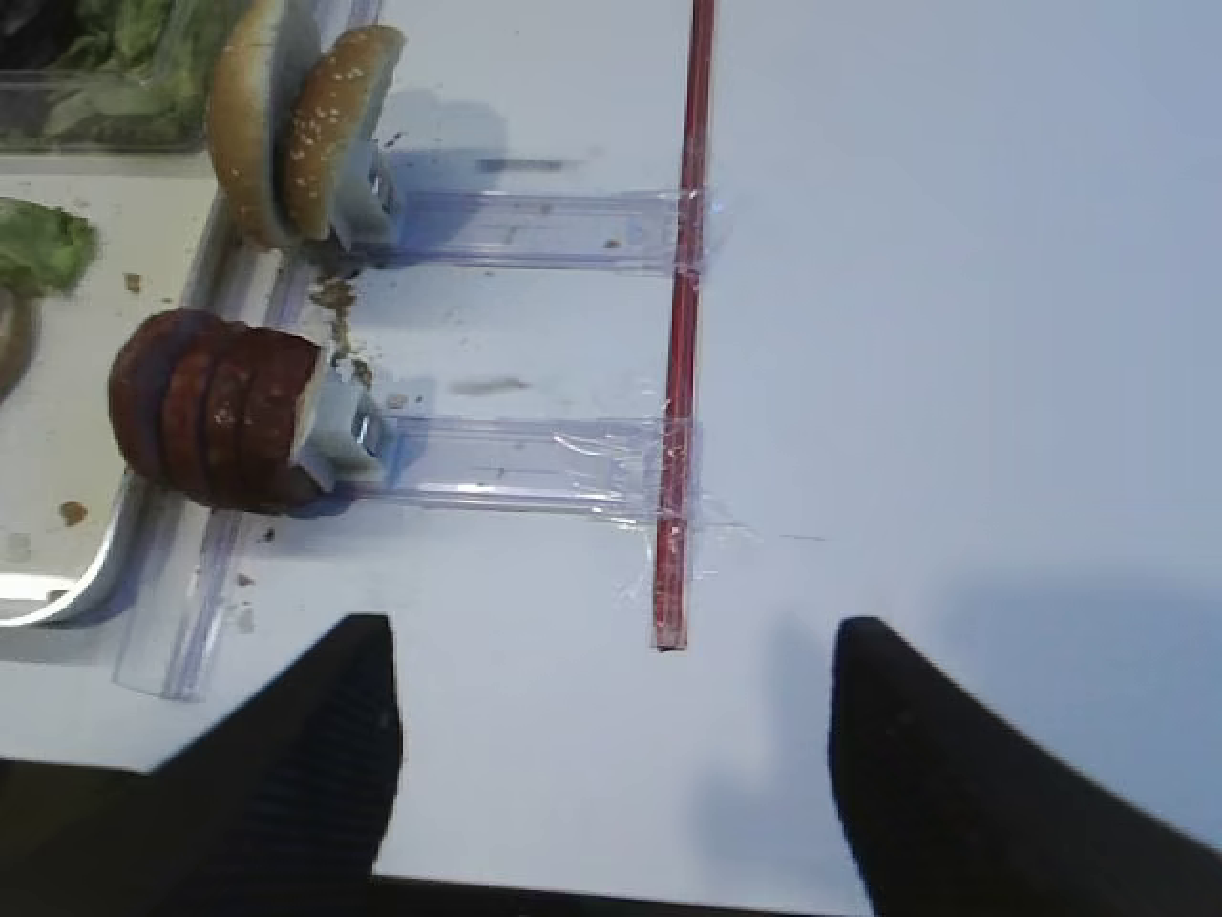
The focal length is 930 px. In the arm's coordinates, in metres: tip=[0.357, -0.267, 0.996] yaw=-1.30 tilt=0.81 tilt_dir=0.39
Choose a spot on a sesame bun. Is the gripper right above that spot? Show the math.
Sesame bun: at (264, 62)
Going straight down, the gripper lands at: (689, 784)
Offset right in the image ≈ -0.128 m
Offset up in the image ≈ 0.219 m
Image right, in the arm's axes = (cos(yaw), sin(yaw)) = (cos(-1.30), sin(-1.30)) = (0.267, -0.964)
Image up, in the arm's axes = (-sin(yaw), cos(yaw)) = (0.964, 0.267)
Move = offset right × image right + offset up × image up = -0.128 × (0.267, -0.964) + 0.219 × (0.964, 0.267) = (0.177, 0.182) m
Target = tip + move = (0.357, -0.267) + (0.177, 0.182) = (0.534, -0.085) m
Distance to move = √(0.177² + 0.182²) = 0.254 m
Lined up (within 0.02 m)? 0.254 ≥ 0.02, so no
